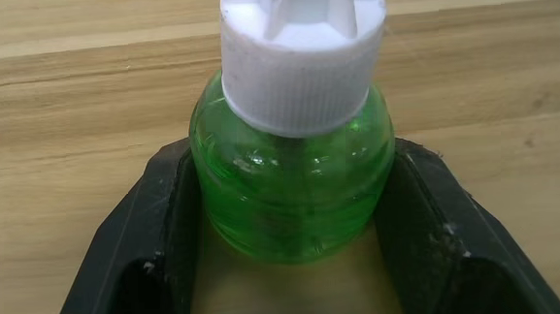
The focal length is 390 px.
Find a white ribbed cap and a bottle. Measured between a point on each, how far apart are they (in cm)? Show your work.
White ribbed cap: pixel (303, 7), depth ~ 5.3 cm
Bottle: pixel (292, 138), depth ~ 6.2 cm
Offset across the image ~ 1.9 cm
Depth offset = 6.2 - 5.3 = 0.9 cm
Distance = sqrt(offset across the image**2 + depth offset**2) = sqrt(1.9**2 + 0.9**2) = 2.1 cm
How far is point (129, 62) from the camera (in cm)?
13.3
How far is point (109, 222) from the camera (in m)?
0.064
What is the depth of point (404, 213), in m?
0.072
